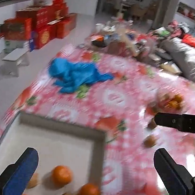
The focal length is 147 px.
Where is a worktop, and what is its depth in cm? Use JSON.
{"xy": [132, 96], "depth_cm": 48.0}
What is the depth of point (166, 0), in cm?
365.1
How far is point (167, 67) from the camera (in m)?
0.76
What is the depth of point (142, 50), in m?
0.89
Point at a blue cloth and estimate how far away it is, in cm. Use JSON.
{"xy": [75, 76], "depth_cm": 45.8}
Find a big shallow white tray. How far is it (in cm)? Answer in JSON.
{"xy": [56, 135], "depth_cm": 32.1}
